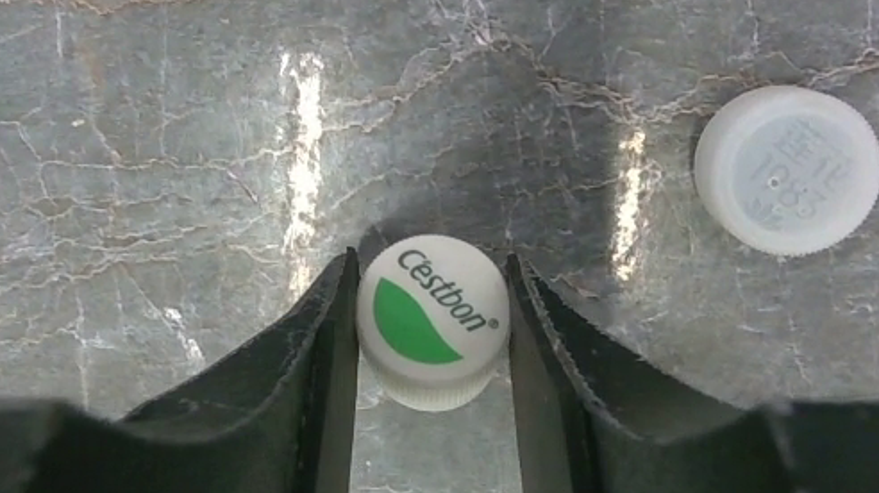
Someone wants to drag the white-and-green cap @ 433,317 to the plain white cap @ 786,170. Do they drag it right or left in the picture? Right
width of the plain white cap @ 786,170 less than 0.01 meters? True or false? False
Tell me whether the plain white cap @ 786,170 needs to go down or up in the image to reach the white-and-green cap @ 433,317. Down
